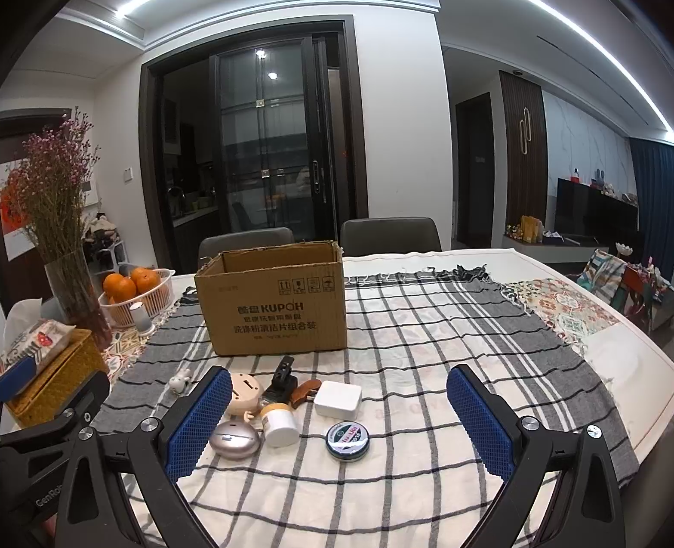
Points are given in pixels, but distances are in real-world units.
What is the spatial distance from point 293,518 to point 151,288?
618 mm

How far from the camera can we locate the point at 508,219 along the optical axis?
2448 millimetres

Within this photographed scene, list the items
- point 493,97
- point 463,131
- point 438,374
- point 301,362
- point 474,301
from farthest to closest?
point 463,131 → point 493,97 → point 474,301 → point 301,362 → point 438,374

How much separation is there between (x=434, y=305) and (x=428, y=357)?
0.589 feet

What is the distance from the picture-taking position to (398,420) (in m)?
0.28

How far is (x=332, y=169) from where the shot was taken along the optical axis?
5.449 feet

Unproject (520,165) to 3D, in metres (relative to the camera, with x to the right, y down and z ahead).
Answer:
(1.996, -1.234, 2.218)

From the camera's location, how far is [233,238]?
0.90m

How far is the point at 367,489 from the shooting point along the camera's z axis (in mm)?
201

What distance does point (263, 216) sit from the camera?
5.751ft

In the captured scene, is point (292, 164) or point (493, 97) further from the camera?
point (493, 97)

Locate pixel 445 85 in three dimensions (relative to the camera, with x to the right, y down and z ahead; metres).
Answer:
(0.723, -1.289, 1.348)

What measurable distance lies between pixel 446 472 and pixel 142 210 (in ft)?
7.04

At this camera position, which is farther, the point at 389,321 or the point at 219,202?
the point at 219,202

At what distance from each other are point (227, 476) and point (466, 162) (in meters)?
3.90

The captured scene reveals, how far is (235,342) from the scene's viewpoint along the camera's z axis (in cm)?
40.7

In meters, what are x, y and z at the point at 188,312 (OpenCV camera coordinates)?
(-0.374, 0.092, 0.587)

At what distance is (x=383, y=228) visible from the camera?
37.21 inches

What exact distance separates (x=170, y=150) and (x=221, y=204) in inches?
51.70

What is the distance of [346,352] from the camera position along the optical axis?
42.0 centimetres

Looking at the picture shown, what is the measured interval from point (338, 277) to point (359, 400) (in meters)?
0.17

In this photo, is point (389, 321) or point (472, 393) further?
point (389, 321)

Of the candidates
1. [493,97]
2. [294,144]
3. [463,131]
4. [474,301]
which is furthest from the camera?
[463,131]
